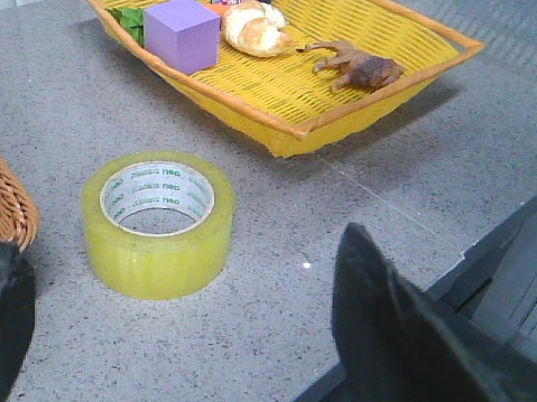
Q: To turn away from the tape, should the wrist camera pan left or right?
A: Right.
Q: If a pointer moved straight across the picture from right to left, would it pass the tape before the croissant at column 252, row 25?
A: No.
Q: Does the right half of the photo contain less or more of the purple block at column 179, row 26 than the left half?
A: Less.
Q: Would the camera flash's light be weaker by the time it reached the tape than at the purple block at column 179, row 26?
A: No.
Q: Which border of the frame, left or right, lies nearest the purple block at column 179, row 26?
A: Left.
